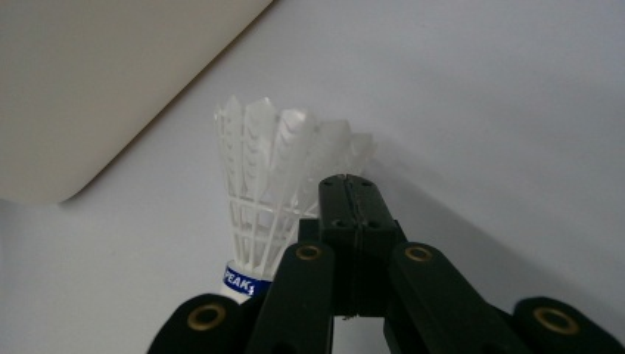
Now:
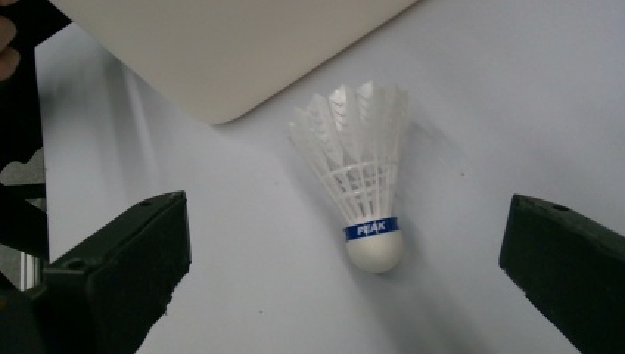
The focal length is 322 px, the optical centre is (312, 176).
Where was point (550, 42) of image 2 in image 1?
[351, 43]
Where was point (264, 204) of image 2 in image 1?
[105, 279]
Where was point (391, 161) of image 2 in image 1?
moved
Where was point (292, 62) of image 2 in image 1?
[112, 123]
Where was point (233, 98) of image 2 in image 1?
[59, 174]
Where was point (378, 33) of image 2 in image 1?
[209, 73]
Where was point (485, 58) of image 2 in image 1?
[299, 73]
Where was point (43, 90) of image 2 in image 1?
out of view
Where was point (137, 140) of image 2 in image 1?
out of view
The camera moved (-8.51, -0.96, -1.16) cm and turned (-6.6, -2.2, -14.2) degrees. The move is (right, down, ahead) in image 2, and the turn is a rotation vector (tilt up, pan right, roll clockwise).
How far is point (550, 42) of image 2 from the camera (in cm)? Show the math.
In image 1: (351, 43)
Lens distortion: small
With the camera's turn undone = (351, 43) rotated by (6.6, 2.2, 14.2) degrees = (404, 13)
Disparity in x = 404 − 550 = -146 px
Pixels from centre = 404 − 312 = 92 px
Depth = (focal length × move right − pixels from centre × move ahead) / disparity = (322 × (-8.51) − 92 × (-1.16)) / (-146) = (-2740.22 − (-106.72)) / (-146) = -2633.5 / (-146) = 18.0 cm
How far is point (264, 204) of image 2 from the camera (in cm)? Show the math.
In image 1: (105, 279)
Lens distortion: small
With the camera's turn undone = (105, 279) rotated by (6.6, 2.2, 14.2) degrees = (112, 188)
Disparity in x = 112 − 264 = -152 px
Pixels from centre = 112 − 312 = -200 px
Depth = (focal length × move right − pixels from centre × move ahead) / disparity = (322 × (-8.51) − (-200) × (-1.16)) / (-152) = (-2740.22 − 232) / (-152) = -2972.22 / (-152) = 19.6 cm
